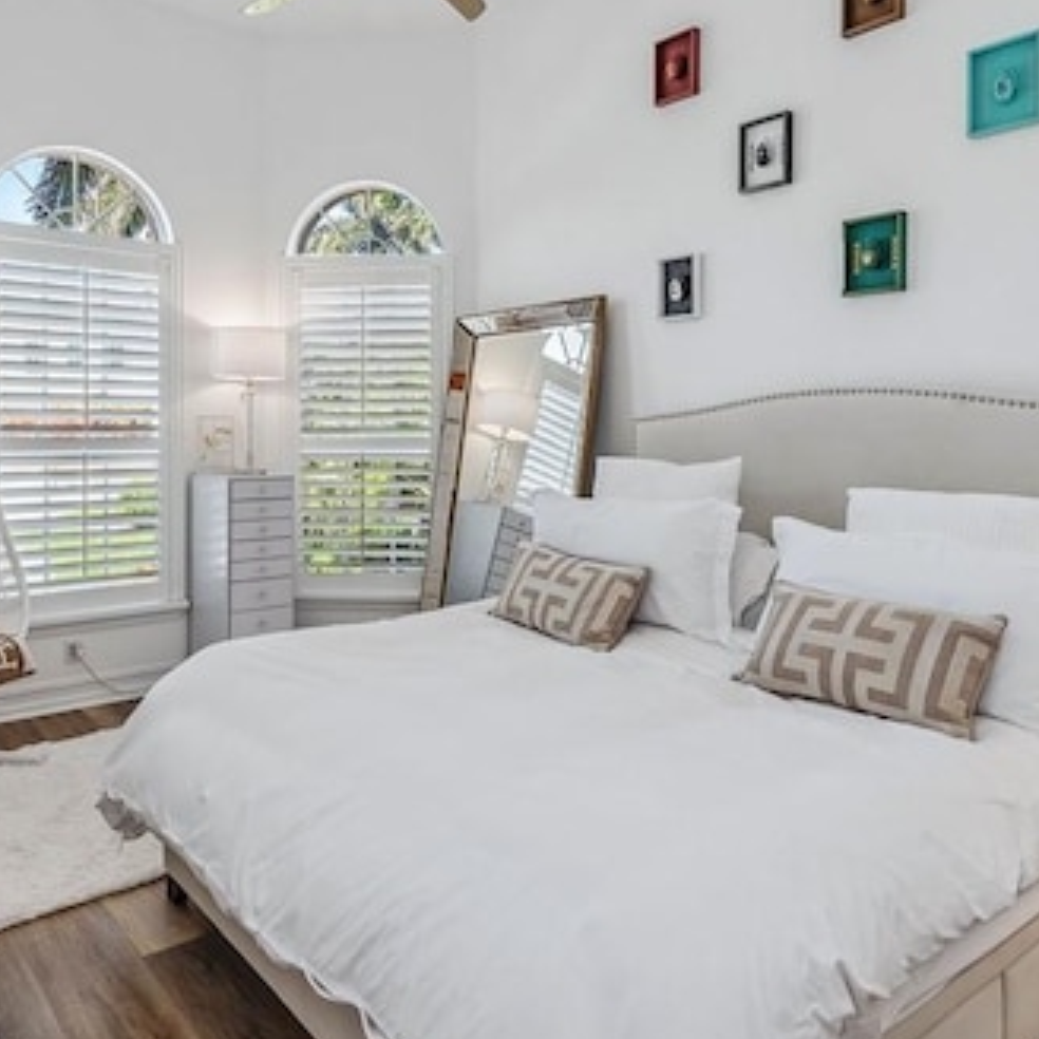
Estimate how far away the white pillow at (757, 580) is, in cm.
285.9
